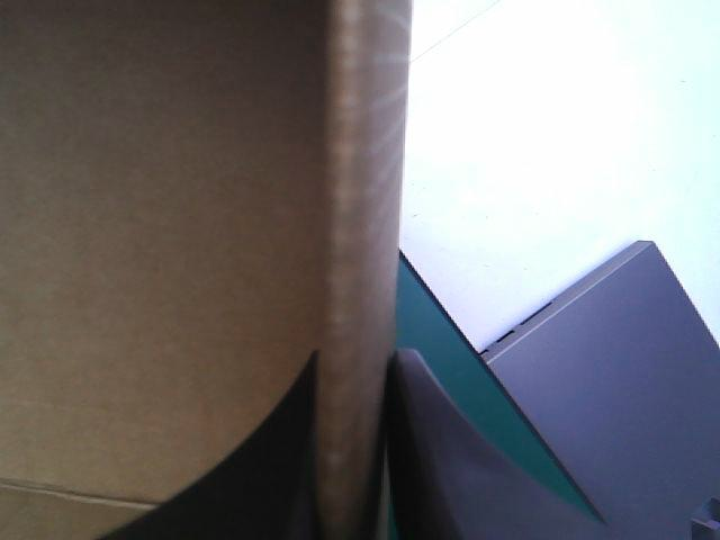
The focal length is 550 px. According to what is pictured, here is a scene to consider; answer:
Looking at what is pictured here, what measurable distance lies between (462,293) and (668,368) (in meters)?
0.118

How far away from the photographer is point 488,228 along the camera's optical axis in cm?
28.4

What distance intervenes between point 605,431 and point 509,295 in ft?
0.288

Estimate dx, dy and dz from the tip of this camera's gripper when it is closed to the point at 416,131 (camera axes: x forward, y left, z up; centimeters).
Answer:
(15.4, -2.7, 8.8)

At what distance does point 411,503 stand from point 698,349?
27.0cm

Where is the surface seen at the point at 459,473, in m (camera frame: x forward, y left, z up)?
(0.075, -0.013, -0.031)

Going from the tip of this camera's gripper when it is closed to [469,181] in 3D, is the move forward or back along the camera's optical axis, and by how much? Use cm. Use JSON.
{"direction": "forward", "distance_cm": 15.9}

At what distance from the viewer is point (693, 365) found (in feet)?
0.976

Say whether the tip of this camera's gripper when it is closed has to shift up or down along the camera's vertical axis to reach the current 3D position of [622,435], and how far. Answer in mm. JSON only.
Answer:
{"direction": "down", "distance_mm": 68}

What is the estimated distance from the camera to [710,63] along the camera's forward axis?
0.291 m

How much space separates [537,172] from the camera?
0.286 m

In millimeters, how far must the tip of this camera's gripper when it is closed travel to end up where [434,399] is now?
30

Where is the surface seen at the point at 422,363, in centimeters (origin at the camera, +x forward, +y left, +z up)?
(11.1, -1.3, -2.4)

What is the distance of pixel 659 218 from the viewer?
0.964 ft

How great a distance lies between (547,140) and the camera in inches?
11.23

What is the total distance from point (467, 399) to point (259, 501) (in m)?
0.223

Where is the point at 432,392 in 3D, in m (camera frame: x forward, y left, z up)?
(0.098, -0.013, -0.026)

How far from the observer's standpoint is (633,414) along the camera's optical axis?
0.964ft

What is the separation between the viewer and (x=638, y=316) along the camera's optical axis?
292 millimetres

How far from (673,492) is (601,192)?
165mm

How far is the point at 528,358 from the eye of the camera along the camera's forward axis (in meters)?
0.284

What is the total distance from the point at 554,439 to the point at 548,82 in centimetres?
18.2
